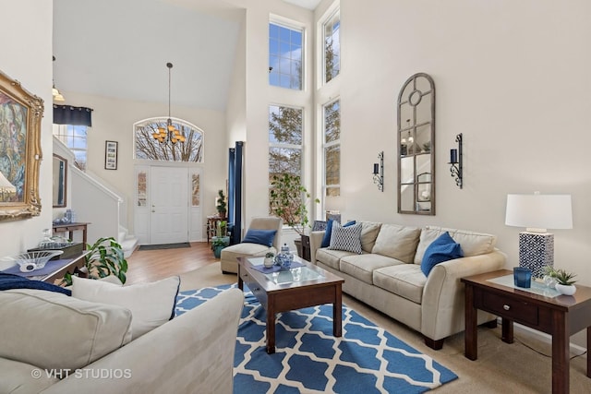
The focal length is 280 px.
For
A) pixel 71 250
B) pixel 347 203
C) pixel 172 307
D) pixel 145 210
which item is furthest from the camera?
pixel 145 210

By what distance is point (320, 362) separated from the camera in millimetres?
1970

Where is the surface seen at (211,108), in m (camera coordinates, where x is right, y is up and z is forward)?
(-2.25, 2.39, 7.50)

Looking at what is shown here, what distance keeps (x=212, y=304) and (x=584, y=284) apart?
269cm

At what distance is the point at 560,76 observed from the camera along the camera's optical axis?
2.20 meters

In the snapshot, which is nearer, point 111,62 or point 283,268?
point 283,268

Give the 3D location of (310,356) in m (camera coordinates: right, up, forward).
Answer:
(0.11, -1.17, 2.04)

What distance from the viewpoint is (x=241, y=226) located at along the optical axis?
18.1ft

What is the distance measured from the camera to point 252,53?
5.30 m

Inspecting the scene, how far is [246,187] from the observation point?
529cm

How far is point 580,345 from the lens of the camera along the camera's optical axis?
2.09 m

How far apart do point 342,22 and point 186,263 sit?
16.7ft

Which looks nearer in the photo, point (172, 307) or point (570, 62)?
point (172, 307)

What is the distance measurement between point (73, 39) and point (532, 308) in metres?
7.94

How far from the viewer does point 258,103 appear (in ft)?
17.6

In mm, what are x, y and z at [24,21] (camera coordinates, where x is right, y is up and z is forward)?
(-2388, 1546, 2449)

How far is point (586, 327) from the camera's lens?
5.54 ft

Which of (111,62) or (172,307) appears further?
(111,62)

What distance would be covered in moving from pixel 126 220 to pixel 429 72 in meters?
6.89

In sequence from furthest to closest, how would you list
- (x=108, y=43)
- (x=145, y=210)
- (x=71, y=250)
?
(x=145, y=210), (x=108, y=43), (x=71, y=250)

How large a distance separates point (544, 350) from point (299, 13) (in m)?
6.42

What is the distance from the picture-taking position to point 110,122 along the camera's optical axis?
259 inches

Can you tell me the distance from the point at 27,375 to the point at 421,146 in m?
3.64
